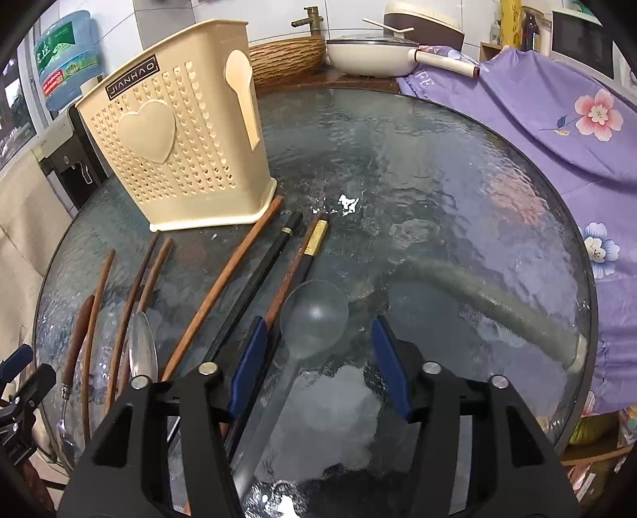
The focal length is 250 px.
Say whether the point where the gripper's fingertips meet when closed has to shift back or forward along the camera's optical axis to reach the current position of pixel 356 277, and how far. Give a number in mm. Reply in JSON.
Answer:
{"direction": "forward", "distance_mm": 24}

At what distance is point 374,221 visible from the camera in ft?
0.60

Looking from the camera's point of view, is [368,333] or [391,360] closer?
[391,360]

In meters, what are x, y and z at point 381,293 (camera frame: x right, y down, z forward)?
(0.038, 0.022, 0.144)

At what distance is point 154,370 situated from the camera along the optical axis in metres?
0.11

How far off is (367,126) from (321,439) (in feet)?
1.16

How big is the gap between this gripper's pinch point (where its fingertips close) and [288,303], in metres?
0.03

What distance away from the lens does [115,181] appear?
1.116 ft

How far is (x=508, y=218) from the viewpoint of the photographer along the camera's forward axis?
0.17 metres

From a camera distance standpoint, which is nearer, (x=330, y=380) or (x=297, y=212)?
(x=330, y=380)

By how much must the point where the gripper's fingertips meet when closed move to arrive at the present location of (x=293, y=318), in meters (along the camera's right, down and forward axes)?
(-0.016, -0.001, 0.010)

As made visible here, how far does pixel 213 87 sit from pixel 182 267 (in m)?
0.13

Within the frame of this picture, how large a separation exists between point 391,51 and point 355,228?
0.61m

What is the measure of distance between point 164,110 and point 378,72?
2.124ft

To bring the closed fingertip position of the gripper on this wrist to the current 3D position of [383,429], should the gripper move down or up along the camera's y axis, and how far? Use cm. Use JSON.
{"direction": "down", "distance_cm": 4.8}

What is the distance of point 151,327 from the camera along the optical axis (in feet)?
0.47

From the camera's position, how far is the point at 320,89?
0.50 m

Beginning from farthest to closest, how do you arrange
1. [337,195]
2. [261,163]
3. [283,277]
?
[337,195], [261,163], [283,277]

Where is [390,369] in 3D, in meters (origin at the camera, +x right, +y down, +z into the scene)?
(0.028, 0.044, 0.086)

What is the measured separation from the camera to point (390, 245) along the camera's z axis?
0.547 ft

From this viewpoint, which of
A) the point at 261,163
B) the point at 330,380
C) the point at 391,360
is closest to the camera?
the point at 391,360

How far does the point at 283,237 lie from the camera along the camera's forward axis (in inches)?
6.84

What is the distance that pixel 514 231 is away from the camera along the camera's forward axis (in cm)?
16.2

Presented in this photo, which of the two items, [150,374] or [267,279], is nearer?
[150,374]

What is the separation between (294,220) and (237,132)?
0.08 metres

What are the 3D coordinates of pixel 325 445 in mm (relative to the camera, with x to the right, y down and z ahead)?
(3, 91, 93)

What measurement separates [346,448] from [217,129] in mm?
193
